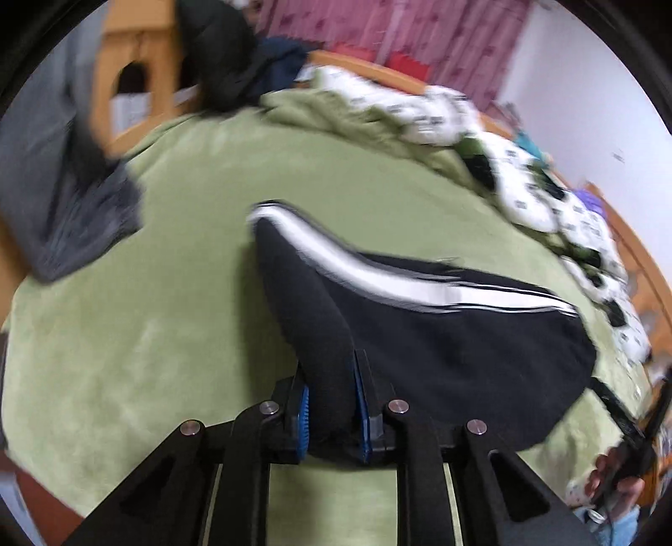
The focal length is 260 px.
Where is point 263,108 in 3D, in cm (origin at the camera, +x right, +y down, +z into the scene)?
(-23.6, -63.7, 70.9)

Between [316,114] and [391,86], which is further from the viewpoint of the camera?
[391,86]

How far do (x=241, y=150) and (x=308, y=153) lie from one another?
0.151 meters

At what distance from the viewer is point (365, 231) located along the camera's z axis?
38.1cm

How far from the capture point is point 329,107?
0.603 metres

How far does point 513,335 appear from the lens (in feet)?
0.984

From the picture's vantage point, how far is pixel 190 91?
53.5 centimetres

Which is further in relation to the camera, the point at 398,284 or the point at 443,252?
the point at 443,252

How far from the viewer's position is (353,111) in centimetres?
59.9

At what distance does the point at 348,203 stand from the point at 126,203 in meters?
0.361

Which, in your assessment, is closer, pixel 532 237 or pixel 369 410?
pixel 369 410

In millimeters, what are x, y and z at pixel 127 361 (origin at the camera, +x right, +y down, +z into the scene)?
(-180, 61, 169)

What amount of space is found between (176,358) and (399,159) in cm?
72.7

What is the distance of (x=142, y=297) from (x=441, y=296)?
335 millimetres

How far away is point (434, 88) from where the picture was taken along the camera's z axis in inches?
22.31

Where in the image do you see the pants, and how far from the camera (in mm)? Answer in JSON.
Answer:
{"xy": [441, 336], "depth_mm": 262}

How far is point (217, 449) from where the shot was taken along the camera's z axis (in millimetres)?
63

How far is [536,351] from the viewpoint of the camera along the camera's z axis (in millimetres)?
295
